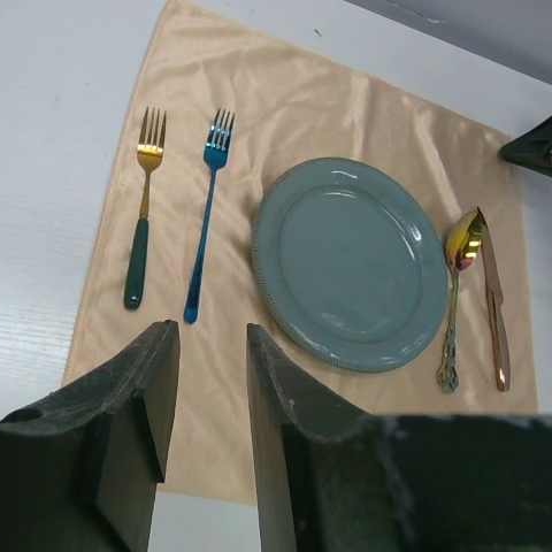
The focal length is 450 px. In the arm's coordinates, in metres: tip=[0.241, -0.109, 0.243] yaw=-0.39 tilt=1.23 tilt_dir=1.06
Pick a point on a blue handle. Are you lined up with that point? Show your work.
Blue handle: pixel (193, 293)
Spot straight below the gripper: (129, 385)
Offset right in the picture ≈ 0.048 m
Offset up in the picture ≈ 0.079 m
Picture right, in the arm's axes = (cos(yaw), sin(yaw)) = (cos(-0.39), sin(-0.39)) = (0.925, -0.380)
Picture up, in the arm's axes = (-sin(yaw), cos(yaw)) = (0.380, 0.925)
Move = offset right × picture right + offset up × picture up = 0.048 × (0.925, -0.380) + 0.079 × (0.380, 0.925) = (0.074, 0.055) m
New position = tip + move = (0.241, -0.109) + (0.074, 0.055) = (0.315, -0.054) m
Distance to move = √(0.074² + 0.055²) = 0.092 m
Lined up (within 0.02 m)? 0.092 ≥ 0.02, so no
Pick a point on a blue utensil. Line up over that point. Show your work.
Blue utensil: pixel (219, 135)
Spot straight below the gripper: (129, 385)
Offset right in the picture ≈ 0.067 m
Offset up in the picture ≈ 0.244 m
Picture right, in the arm's axes = (cos(yaw), sin(yaw)) = (cos(-0.39), sin(-0.39)) = (0.925, -0.380)
Picture up, in the arm's axes = (-sin(yaw), cos(yaw)) = (0.380, 0.925)
Move = offset right × picture right + offset up × picture up = 0.067 × (0.925, -0.380) + 0.244 × (0.380, 0.925) = (0.155, 0.200) m
New position = tip + move = (0.241, -0.109) + (0.155, 0.200) = (0.396, 0.091) m
Distance to move = √(0.155² + 0.200²) = 0.253 m
Lined up before the move (within 0.02 m)? 0.253 ≥ 0.02, so no
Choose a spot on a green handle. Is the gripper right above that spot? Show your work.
Green handle: pixel (137, 263)
Spot straight below the gripper: (129, 385)
Offset right in the picture ≈ -0.002 m
Offset up in the picture ≈ 0.099 m
Picture right, in the arm's axes = (cos(yaw), sin(yaw)) = (cos(-0.39), sin(-0.39)) = (0.925, -0.380)
Picture up, in the arm's axes = (-sin(yaw), cos(yaw)) = (0.380, 0.925)
Move = offset right × picture right + offset up × picture up = -0.002 × (0.925, -0.380) + 0.099 × (0.380, 0.925) = (0.036, 0.092) m
New position = tip + move = (0.241, -0.109) + (0.036, 0.092) = (0.277, -0.017) m
Distance to move = √(0.036² + 0.092²) = 0.099 m
Lined up (within 0.02 m)? 0.099 ≥ 0.02, so no
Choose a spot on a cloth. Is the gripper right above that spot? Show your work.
Cloth: pixel (304, 106)
Spot straight below the gripper: (129, 385)
Offset right in the picture ≈ 0.166 m
Offset up in the picture ≈ 0.309 m
Picture right, in the arm's axes = (cos(yaw), sin(yaw)) = (cos(-0.39), sin(-0.39)) = (0.925, -0.380)
Picture up, in the arm's axes = (-sin(yaw), cos(yaw)) = (0.380, 0.925)
Move = offset right × picture right + offset up × picture up = 0.166 × (0.925, -0.380) + 0.309 × (0.380, 0.925) = (0.271, 0.223) m
New position = tip + move = (0.241, -0.109) + (0.271, 0.223) = (0.512, 0.114) m
Distance to move = √(0.271² + 0.223²) = 0.351 m
Lined up (within 0.02 m)? 0.351 ≥ 0.02, so no
